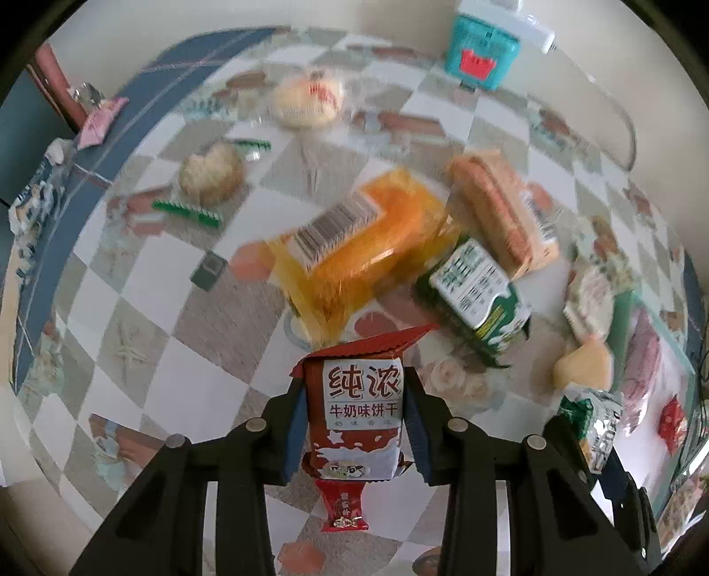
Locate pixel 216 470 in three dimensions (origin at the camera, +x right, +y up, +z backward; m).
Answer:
(-0.041, -0.050, -0.063)

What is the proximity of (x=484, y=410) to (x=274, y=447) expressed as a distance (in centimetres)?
13.8

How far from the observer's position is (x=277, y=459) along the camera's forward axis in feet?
0.22

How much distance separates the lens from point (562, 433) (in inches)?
4.04

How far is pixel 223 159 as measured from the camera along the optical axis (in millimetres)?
161

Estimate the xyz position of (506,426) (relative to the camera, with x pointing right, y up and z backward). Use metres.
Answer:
(0.103, -0.083, -0.149)

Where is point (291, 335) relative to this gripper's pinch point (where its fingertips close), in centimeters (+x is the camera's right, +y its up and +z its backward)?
(-3.6, 1.7, -2.7)

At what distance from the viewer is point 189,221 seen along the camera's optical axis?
0.17 m

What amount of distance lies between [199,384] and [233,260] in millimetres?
83

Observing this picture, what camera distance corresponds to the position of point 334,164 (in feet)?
0.61

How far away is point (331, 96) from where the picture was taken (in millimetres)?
151

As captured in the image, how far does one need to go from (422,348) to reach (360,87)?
0.25 metres

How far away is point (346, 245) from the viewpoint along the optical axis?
0.430 ft

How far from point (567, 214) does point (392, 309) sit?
205 millimetres

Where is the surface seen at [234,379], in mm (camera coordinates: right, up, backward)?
(-72, -46, -150)

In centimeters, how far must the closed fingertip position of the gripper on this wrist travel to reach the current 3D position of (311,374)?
3.3

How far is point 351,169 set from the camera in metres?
0.19

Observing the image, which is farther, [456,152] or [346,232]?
[456,152]

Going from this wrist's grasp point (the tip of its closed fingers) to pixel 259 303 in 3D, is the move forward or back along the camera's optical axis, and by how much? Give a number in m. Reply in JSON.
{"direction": "forward", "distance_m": 0.030}

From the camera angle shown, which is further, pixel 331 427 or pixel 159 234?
pixel 159 234

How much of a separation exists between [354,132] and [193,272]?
16.8 centimetres

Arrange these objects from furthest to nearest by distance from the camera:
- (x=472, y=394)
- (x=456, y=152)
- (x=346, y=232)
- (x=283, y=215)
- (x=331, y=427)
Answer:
1. (x=456, y=152)
2. (x=283, y=215)
3. (x=472, y=394)
4. (x=346, y=232)
5. (x=331, y=427)

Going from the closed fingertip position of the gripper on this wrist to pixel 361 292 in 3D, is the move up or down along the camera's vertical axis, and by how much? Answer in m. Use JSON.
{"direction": "up", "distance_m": 0.042}

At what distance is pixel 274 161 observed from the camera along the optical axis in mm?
185

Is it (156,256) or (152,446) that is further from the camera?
(156,256)

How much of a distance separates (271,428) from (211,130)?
0.850 ft

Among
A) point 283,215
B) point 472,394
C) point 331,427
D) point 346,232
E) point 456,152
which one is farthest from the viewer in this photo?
point 456,152
